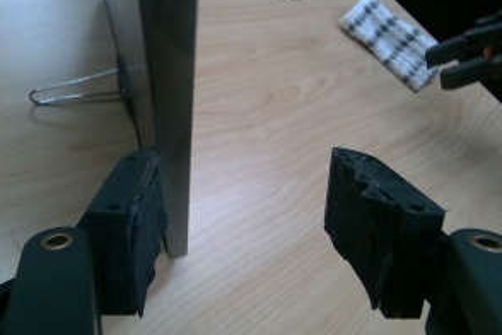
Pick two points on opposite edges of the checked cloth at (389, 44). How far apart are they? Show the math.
Physical size ≈ 6.6 cm
Edge pixels: (377, 60), (408, 24)
Size in pixels = sqrt((408 - 377)^2 + (60 - 24)^2) = 48 px
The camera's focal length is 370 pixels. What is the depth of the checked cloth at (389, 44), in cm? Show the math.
Distance = focal length * physical size / size in pixels = 370 * 6.6 / 48 = 50.9 cm
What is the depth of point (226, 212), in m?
0.290
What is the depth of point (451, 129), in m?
0.482
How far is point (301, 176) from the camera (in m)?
0.340
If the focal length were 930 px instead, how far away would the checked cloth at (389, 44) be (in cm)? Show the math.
Distance = focal length * physical size / size in pixels = 930 * 6.6 / 48 = 127.9 cm
